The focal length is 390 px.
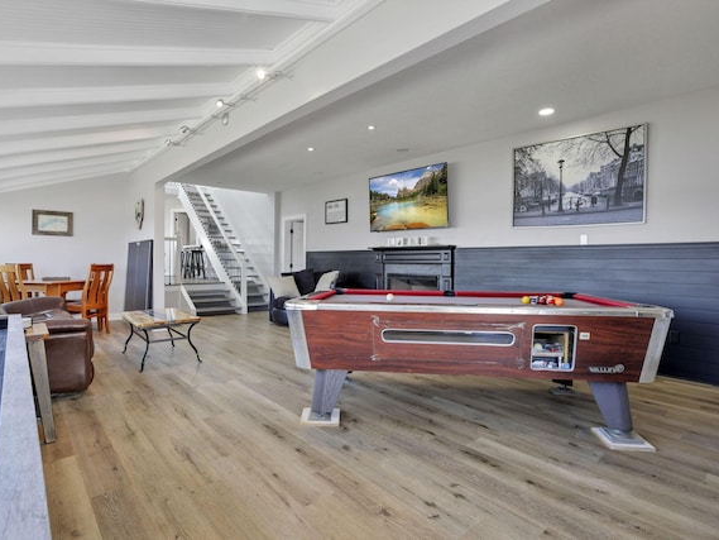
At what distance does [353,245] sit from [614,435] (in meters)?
5.12

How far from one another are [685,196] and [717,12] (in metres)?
1.76

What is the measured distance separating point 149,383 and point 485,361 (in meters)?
2.82

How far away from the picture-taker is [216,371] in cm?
378

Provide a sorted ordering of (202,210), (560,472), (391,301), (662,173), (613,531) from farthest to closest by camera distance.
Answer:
1. (202,210)
2. (662,173)
3. (391,301)
4. (560,472)
5. (613,531)

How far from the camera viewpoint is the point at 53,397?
303cm

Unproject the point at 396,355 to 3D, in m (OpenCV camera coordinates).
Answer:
(0.23, 0.54, 2.47)

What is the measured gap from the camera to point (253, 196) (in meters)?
9.44

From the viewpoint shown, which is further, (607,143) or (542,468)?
(607,143)

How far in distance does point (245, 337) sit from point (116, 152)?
3.27 m

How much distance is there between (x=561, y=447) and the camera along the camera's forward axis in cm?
231

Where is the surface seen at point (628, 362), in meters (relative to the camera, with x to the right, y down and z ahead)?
(1.58, 0.54, 2.31)

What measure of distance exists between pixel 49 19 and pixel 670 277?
17.5ft

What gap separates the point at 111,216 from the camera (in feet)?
24.5

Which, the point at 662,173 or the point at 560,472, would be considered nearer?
the point at 560,472

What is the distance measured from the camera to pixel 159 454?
7.15 feet

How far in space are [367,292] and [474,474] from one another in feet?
5.81

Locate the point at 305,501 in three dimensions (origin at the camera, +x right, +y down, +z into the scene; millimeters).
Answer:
(-249, 1058, 1780)

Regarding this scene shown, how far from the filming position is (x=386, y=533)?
1585mm

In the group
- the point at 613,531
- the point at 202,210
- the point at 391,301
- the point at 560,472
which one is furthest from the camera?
the point at 202,210

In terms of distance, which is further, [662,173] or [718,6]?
[662,173]

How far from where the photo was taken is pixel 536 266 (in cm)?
466

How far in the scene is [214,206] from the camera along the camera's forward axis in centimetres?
999
